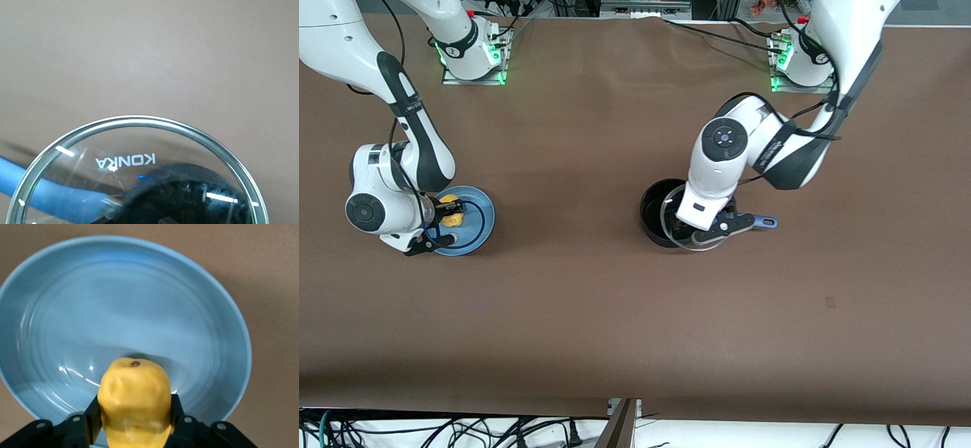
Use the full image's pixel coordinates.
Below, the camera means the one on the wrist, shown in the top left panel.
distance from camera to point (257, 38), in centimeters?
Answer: The camera is 29.8 cm from point (257, 38).
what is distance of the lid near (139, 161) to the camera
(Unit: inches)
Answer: Maybe 6.5 in.
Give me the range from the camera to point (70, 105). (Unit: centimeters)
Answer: Looks like 31.4 cm.
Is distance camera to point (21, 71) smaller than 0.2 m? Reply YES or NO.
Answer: NO
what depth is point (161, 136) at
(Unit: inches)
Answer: 9.4 in from the camera.
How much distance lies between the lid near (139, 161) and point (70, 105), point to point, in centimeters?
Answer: About 18.1 cm.
